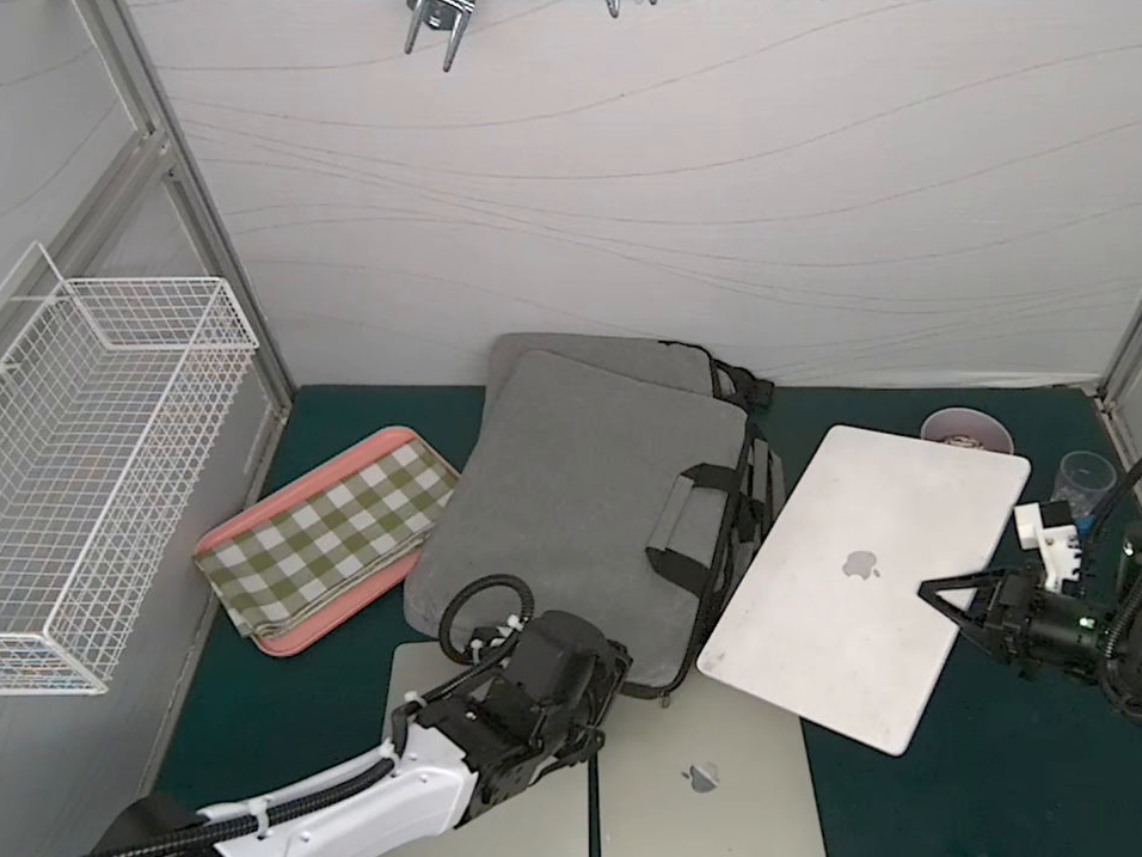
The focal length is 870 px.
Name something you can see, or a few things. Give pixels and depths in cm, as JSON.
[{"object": "grey laptop sleeve bag", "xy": [640, 507], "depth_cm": 98.1}, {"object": "grey zippered laptop bag", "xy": [692, 366], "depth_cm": 116.0}, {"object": "clear plastic cup", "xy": [1076, 478], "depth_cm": 106.8}, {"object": "green checkered cloth", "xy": [278, 569], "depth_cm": 104.2}, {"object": "pink bowl with contents", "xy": [977, 428], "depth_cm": 114.3}]
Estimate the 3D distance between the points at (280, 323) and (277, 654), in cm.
45.4
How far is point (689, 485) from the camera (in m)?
1.002
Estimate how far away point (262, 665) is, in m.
0.974
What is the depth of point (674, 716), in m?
0.917
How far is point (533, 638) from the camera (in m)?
0.671
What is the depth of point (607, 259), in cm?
110.4
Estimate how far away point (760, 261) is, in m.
1.110
